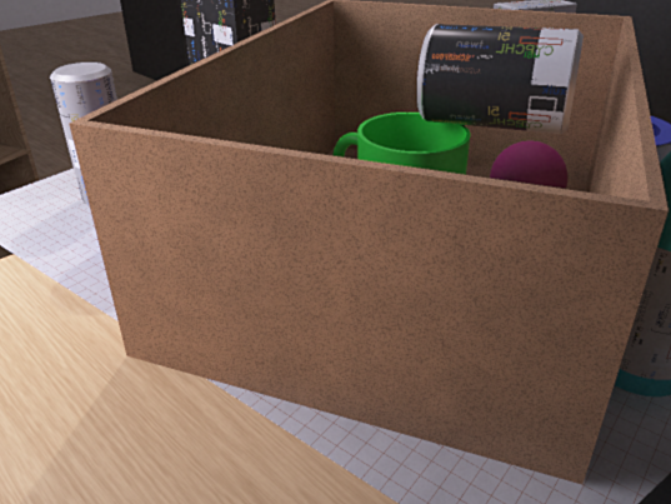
<question>how far the point at (141, 342) from the can at (499, 76)
No need to be exact.</question>
<answer>0.31 m</answer>
<question>Quick check: how far is the point at (194, 394) from the point at (465, 198)? No need to be exact.</question>
<answer>0.23 m</answer>
<question>Range to the can at (499, 76)? No need to be exact.</question>
<answer>0.42 m</answer>
<question>distance from camera to the point at (194, 394)? No need to be exact.</question>
<answer>0.39 m</answer>
<question>Can you tell if the point at (465, 198) is closer to the camera than the point at (141, 342)?</question>
<answer>yes</answer>
